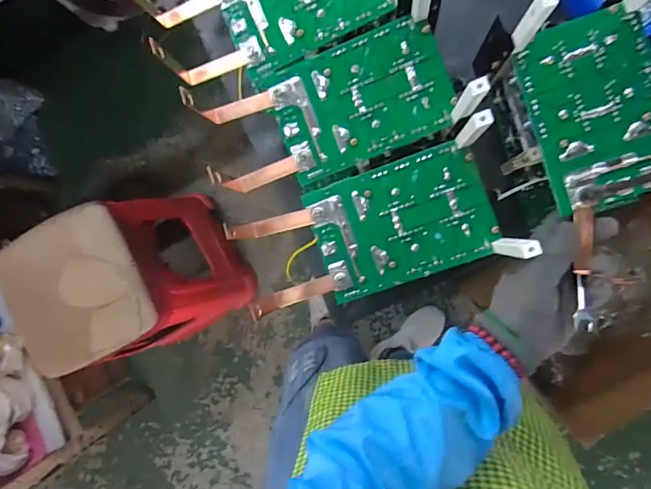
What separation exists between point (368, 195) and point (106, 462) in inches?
58.18

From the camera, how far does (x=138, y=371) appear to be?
4.513ft

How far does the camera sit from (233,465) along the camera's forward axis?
1345 millimetres

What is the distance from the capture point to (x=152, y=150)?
1.336m

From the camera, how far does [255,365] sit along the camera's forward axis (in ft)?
4.383

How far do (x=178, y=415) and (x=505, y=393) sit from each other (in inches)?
50.10

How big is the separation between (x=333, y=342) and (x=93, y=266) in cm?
48.7

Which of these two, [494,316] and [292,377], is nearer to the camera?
[494,316]

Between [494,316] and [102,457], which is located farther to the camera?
[102,457]

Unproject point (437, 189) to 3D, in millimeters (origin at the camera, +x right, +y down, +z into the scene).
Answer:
(106, -52, 398)

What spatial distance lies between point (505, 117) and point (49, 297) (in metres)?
0.988

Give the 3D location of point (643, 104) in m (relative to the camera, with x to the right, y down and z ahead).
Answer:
(0.278, -0.122, 0.367)

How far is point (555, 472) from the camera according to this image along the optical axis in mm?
502

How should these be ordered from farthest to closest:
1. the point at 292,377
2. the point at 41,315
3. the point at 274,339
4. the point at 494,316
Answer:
the point at 274,339
the point at 41,315
the point at 292,377
the point at 494,316

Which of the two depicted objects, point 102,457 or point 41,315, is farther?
point 102,457

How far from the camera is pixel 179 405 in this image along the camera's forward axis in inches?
54.06

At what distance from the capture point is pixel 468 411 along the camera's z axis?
35.2 cm

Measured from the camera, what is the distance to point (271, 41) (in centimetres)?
41.2

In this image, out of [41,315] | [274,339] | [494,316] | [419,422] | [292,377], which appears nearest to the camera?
[419,422]

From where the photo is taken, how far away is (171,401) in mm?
1376

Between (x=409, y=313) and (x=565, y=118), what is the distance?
0.920 metres

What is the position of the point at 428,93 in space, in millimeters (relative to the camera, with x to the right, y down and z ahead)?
(96, -141, 395)

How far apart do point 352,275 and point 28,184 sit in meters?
1.361
